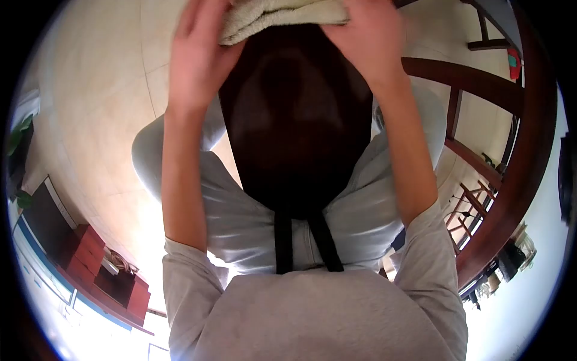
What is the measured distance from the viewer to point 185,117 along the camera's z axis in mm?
167

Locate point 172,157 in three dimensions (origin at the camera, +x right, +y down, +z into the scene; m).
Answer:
(-0.140, -0.026, 0.187)

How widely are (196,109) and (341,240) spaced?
12.20 inches

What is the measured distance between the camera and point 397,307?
0.539 ft

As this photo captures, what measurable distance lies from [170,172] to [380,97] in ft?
0.897

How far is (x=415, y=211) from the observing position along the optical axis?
243 mm

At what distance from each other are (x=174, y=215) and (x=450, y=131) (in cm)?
107.6

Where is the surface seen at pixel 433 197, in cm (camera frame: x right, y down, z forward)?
(22.1, 2.8, 22.4)

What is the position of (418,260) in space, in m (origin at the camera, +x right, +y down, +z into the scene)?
(0.188, 0.118, 0.205)

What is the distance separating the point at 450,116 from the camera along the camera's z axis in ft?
2.007

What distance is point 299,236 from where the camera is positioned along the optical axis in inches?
13.19

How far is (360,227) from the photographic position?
0.317 m

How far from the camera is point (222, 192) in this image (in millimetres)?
294

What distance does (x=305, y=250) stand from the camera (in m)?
0.332

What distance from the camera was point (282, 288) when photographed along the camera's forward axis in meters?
0.245
